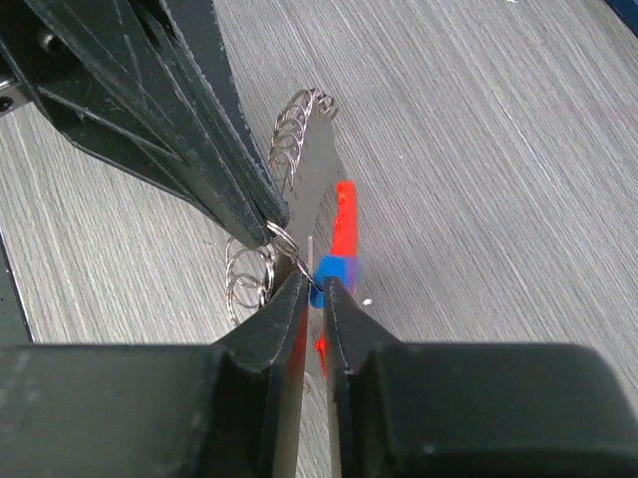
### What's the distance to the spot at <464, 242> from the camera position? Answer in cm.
around 24.0 cm

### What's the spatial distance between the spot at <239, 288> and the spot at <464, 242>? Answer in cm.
around 14.0 cm

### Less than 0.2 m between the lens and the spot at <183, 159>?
yes

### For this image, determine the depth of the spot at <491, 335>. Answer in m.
around 0.229 m

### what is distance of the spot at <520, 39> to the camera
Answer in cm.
around 27.0 cm

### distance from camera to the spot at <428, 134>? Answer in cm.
around 25.4 cm

